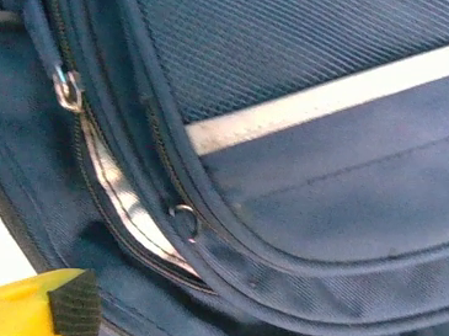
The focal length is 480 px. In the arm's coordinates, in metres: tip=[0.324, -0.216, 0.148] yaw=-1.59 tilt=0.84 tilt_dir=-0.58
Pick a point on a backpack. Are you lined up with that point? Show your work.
Backpack: pixel (372, 10)
Spot straight below the gripper: (154, 263)
Gap right in the picture: about 0.057 m
Gap up in the picture: about 0.087 m
Picture right, in the arm's axes = (cos(yaw), sin(yaw)) = (cos(-1.59), sin(-1.59)) = (-0.019, -1.000)
Picture up, in the arm's axes = (-sin(yaw), cos(yaw)) = (1.000, -0.019)
Move = gap right * picture right + gap up * picture up = 0.057 * (-0.019, -1.000) + 0.087 * (1.000, -0.019) = (0.086, -0.059) m
Target = tip + move = (0.324, -0.216) + (0.086, -0.059) = (0.410, -0.275) m
Distance to move = sqrt(0.086^2 + (-0.059)^2) = 0.104 m
Lined up (within 0.02 m)? 0.104 >= 0.02, so no
